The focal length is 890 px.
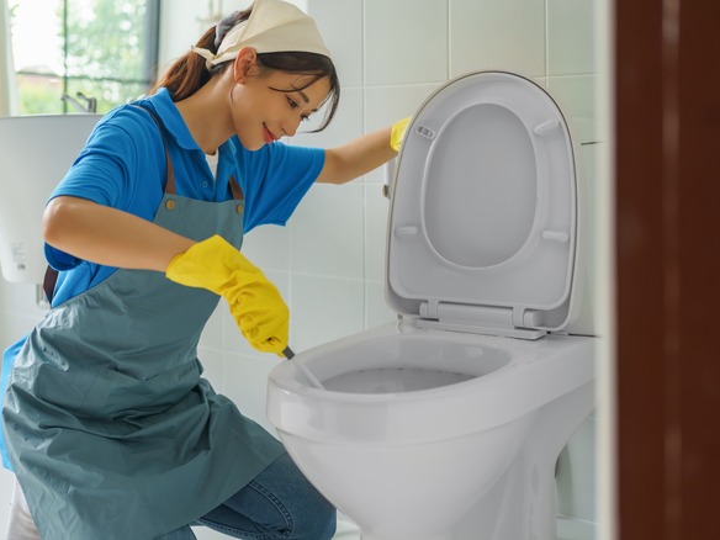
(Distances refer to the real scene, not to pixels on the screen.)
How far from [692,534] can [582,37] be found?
4.31 ft

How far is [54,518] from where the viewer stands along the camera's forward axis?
121cm

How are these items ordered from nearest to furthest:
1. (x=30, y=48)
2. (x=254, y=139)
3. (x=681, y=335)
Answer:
(x=681, y=335)
(x=254, y=139)
(x=30, y=48)

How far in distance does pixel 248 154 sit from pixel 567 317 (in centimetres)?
60

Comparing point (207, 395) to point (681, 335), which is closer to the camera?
point (681, 335)

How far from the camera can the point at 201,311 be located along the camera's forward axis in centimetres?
141

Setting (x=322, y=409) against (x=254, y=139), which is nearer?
(x=322, y=409)

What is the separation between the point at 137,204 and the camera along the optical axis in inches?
49.9

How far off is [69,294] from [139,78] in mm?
1313

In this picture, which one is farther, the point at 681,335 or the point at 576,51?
the point at 576,51

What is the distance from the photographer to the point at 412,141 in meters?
1.49

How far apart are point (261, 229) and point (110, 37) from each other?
3.21 ft

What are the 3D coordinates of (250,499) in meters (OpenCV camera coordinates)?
(-0.17, 0.36, 1.40)

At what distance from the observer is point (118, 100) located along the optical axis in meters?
2.61

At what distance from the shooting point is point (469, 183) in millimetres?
1467

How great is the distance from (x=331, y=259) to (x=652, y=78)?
1540 millimetres

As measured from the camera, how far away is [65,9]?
2.56m

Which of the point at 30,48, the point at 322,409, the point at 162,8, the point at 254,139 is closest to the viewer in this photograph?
the point at 322,409

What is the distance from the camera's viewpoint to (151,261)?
110 centimetres

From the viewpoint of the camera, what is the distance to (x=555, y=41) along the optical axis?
4.82 ft

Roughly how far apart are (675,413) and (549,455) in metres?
1.17

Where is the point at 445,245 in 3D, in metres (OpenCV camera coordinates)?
(0.14, -0.04, 1.49)

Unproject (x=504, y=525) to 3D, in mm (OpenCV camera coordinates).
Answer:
(223, 393, 1381)
